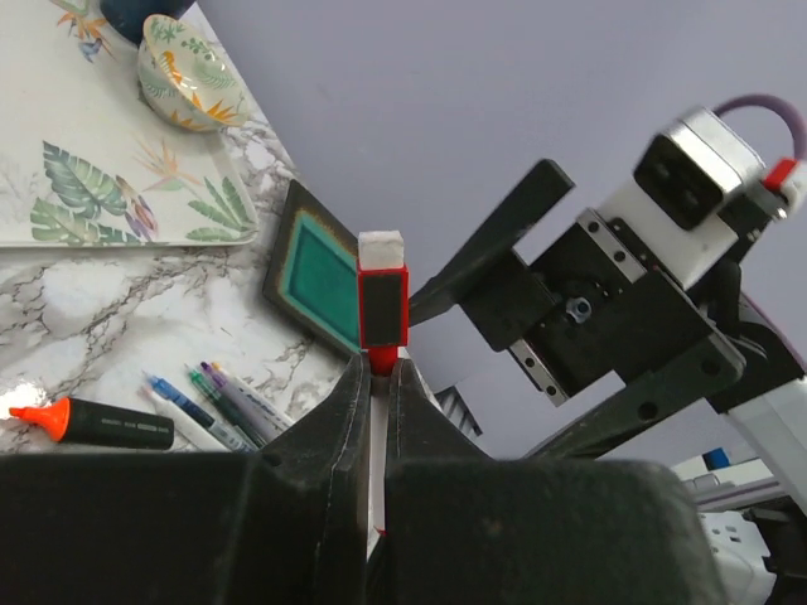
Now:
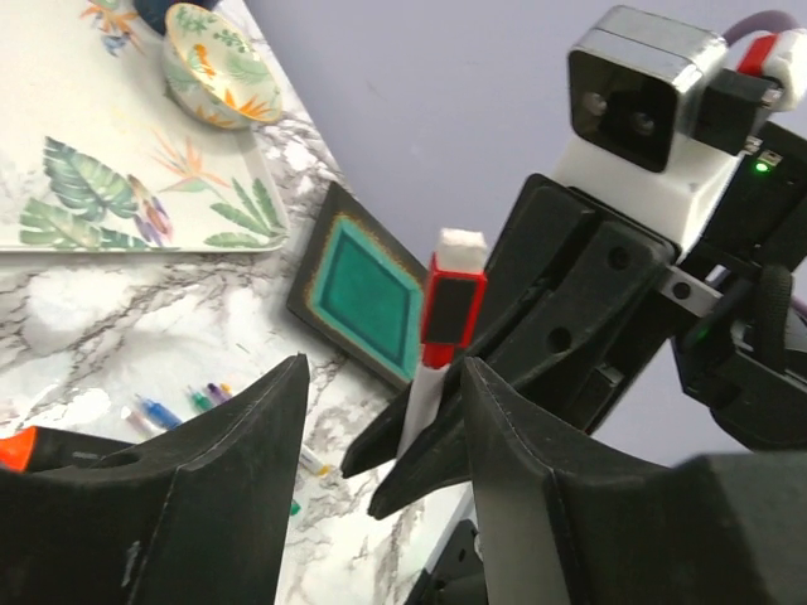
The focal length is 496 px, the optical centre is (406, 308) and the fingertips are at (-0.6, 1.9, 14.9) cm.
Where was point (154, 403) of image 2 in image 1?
[158, 379]
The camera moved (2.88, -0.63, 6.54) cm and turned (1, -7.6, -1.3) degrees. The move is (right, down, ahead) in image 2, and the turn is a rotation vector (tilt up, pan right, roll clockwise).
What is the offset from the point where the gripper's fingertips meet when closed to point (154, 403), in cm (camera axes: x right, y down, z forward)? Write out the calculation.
Same point in image 1: (158, 379)
Lens distortion: small
Corrected for the turn = (158, 379) rotated by (-1, 7.6, 1.3) degrees = (234, 379)
Shift in x = 234 − 154 = 80 px
Pixels from centre = 234 − 406 = -172 px
Depth = (focal length × move right − pixels from centre × move ahead) / shift = (496 × 2.88 − (-172) × 6.54) / 80 = (1428.48 − (-1124.88)) / 80 = 2553.36 / 80 = 31.9 cm
Right of the camera ≈ -16.4 cm
Down from the camera ≈ 6.2 cm
Offset = (right, down, depth) − fingertips = (-16.4, 6.2, 31.9) − (-0.6, 1.9, 14.9) = (-15.8, 4.3, 17.0) cm
Is that point where the fingertips would close? no
